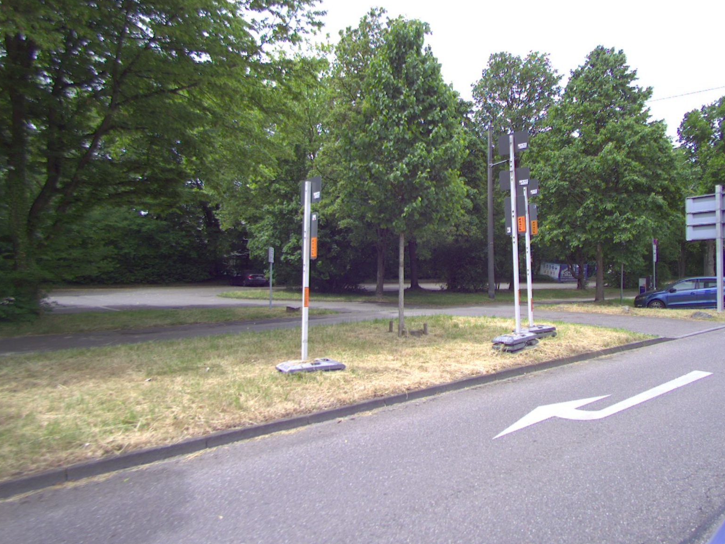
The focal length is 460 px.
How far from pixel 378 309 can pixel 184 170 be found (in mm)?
8233

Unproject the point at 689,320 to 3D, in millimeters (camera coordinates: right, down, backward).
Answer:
(9922, 1407, -13651)

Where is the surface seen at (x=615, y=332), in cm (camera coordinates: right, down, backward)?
(527, 121, -945)

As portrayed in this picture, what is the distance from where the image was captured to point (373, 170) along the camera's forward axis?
9.06m

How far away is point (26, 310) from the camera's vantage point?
11828 mm

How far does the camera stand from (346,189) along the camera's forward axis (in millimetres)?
10825

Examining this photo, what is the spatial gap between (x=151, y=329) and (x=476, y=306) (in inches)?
489

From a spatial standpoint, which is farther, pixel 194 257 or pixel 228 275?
pixel 228 275

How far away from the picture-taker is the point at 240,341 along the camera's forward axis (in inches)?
353

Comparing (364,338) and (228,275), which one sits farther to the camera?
(228,275)

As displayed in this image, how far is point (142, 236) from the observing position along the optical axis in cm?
3744

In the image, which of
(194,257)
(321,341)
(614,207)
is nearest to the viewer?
(321,341)

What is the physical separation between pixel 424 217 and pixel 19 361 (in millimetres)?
7488

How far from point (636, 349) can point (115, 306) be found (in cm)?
1695

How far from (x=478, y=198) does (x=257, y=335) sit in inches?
788

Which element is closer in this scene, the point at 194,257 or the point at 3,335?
the point at 3,335

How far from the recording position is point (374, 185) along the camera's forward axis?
30.1 ft

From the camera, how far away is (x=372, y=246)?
949 inches

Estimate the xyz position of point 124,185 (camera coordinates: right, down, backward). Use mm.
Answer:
(-6592, -2324, -13252)

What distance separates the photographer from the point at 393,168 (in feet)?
28.7

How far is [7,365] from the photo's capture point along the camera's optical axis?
6.80 metres

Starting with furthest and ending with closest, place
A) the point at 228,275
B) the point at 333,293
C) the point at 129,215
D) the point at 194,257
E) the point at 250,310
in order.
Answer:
the point at 228,275, the point at 194,257, the point at 129,215, the point at 333,293, the point at 250,310

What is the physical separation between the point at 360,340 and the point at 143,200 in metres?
9.46
